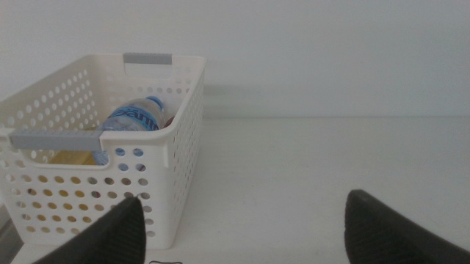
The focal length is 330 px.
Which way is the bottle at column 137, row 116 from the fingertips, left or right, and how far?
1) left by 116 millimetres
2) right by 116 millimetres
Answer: 1)
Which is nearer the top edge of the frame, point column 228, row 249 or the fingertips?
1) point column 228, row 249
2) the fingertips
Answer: 2)
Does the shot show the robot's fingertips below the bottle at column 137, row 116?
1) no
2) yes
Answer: 2)
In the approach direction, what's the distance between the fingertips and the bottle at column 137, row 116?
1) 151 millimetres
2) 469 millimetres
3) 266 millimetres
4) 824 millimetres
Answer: 3)
